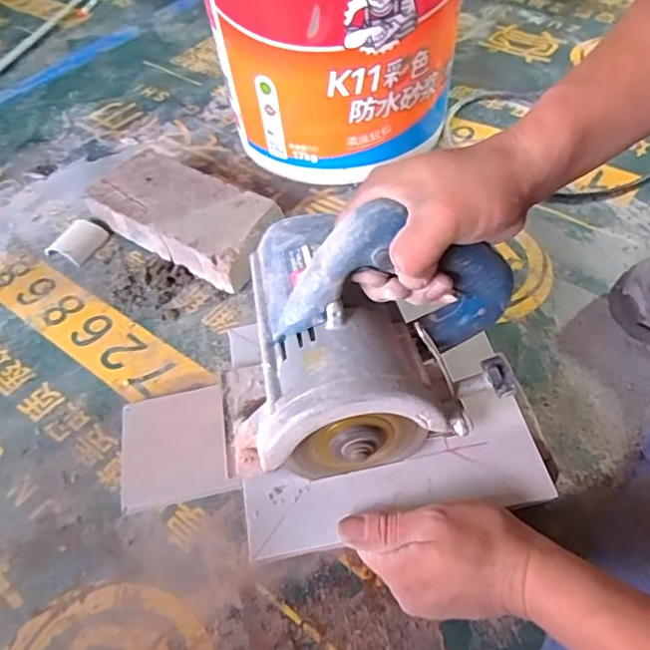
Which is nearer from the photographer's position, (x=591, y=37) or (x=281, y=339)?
(x=281, y=339)

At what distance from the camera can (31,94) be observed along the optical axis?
2.885ft

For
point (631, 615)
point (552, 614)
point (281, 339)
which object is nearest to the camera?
point (631, 615)

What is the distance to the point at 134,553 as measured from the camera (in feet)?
1.407

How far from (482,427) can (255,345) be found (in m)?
0.189

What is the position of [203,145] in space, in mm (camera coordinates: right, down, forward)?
(-163, -243, 764)

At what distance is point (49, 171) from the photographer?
74.7 cm

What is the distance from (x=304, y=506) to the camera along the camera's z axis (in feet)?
1.266

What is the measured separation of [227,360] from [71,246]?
0.794 ft

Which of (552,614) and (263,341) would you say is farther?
(263,341)

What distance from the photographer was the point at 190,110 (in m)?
0.822

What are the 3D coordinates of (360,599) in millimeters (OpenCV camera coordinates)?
(25, 194, 401)

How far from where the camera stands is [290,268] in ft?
1.345

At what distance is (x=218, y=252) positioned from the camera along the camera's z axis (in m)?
0.562

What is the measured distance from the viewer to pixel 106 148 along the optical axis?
76.9 cm

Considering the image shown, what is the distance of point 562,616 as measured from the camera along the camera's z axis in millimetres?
307

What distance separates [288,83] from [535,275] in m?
0.325

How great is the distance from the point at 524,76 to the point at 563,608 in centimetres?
73.5

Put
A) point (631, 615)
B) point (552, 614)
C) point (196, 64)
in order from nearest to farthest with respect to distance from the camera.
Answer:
1. point (631, 615)
2. point (552, 614)
3. point (196, 64)

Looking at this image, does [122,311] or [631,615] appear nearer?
[631,615]

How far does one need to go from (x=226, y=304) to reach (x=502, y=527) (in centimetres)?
34.8

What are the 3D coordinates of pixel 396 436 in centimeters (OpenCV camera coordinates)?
(4.8, 7.5, 38.0)

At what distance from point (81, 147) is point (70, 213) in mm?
141
